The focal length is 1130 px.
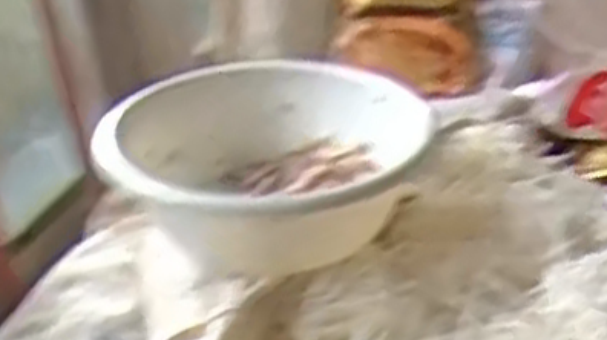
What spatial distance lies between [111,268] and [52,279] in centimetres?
5.5

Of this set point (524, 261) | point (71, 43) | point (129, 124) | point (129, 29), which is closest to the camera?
point (524, 261)

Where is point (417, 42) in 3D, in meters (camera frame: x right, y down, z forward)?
(0.128, -0.144, 1.260)

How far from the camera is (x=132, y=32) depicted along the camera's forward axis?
1.27 metres

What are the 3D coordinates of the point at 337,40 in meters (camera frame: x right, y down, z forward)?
(0.040, -0.149, 1.299)

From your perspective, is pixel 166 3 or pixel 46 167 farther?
pixel 166 3

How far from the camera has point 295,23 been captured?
4.345 feet

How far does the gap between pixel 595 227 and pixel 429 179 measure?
0.16 meters

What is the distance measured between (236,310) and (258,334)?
0.03m

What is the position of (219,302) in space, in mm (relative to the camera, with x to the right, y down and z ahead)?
(-60, 95, 829)

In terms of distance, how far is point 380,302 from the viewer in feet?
2.83

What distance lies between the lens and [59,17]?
3.577ft

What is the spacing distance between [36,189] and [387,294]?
39.1 cm

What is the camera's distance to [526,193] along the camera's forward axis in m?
0.92

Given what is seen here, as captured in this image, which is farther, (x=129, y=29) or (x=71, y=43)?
(x=129, y=29)

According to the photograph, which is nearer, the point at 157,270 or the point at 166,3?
the point at 157,270

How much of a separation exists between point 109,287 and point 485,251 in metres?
0.30

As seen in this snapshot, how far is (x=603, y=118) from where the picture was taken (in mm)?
1111

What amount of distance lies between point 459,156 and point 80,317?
350 millimetres

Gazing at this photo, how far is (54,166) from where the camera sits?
3.577 feet

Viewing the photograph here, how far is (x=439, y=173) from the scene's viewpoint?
1.02 m

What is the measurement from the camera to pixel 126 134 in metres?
1.01

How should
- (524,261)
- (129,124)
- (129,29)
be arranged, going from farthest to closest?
(129,29) > (129,124) > (524,261)
